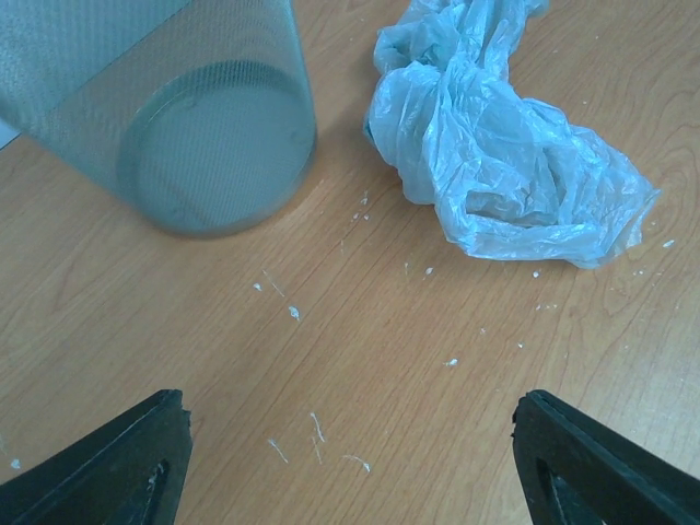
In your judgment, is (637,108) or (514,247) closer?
(514,247)

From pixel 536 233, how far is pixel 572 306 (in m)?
0.071

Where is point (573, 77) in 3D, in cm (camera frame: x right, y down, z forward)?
(22.3, -18.3, 41.5)

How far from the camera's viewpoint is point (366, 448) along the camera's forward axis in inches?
11.02

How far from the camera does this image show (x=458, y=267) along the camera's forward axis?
1.094 ft

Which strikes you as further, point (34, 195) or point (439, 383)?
point (34, 195)

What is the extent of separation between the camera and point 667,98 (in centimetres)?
39.0

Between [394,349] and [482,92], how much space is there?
18.7 centimetres

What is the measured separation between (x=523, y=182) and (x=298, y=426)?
0.719 feet

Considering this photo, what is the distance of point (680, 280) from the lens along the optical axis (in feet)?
1.019

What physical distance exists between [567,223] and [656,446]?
0.495 ft

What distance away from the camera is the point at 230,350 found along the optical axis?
1.051 feet

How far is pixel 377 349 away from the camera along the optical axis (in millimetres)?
310

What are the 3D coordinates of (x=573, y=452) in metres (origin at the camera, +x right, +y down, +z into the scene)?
(0.038, 0.031, 0.070)

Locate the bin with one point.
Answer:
(191,121)

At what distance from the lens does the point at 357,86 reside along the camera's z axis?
0.437 m

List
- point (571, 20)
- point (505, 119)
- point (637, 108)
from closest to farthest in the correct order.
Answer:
point (505, 119) → point (637, 108) → point (571, 20)

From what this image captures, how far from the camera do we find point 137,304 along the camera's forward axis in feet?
1.134

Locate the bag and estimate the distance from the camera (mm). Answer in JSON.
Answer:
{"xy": [492, 143], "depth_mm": 281}
